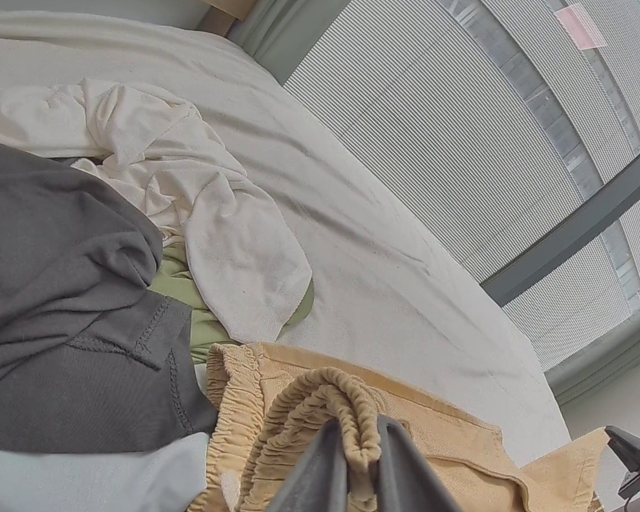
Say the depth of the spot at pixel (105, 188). The depth is 172 millimeters.
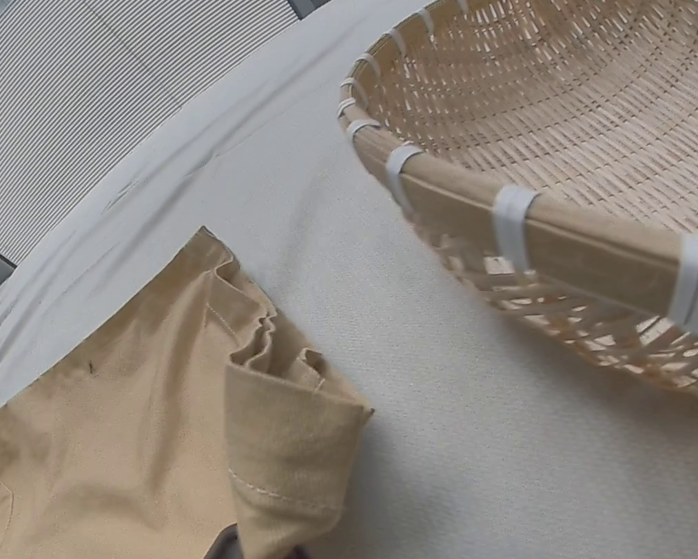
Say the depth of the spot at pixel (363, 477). The depth is 117 millimeters.
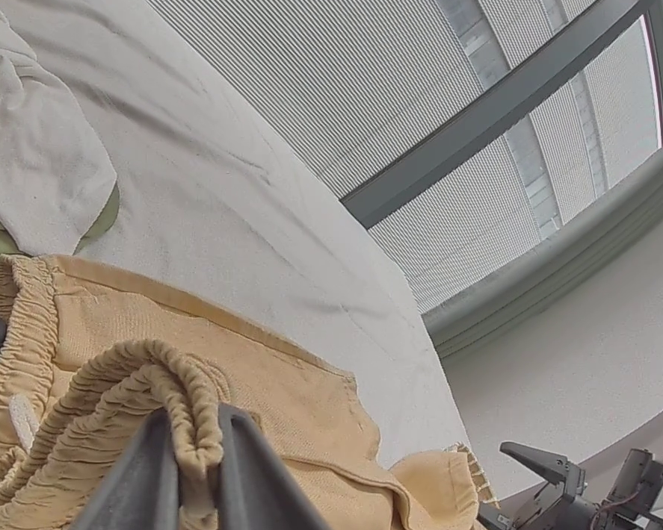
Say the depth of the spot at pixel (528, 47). The depth is 1367 millimeters.
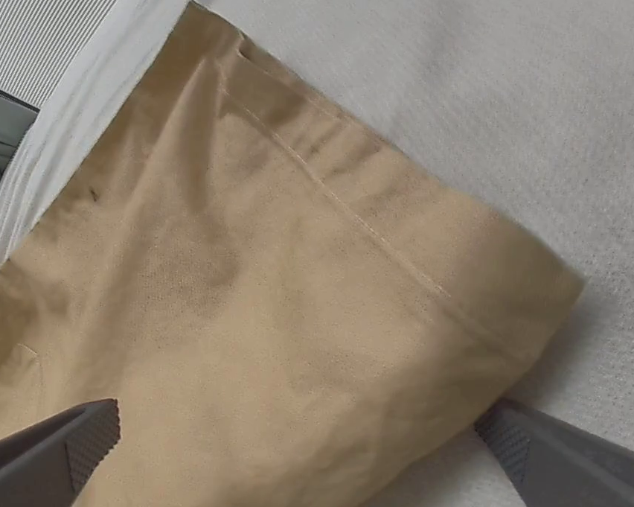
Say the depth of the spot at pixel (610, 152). The depth is 80 millimeters.
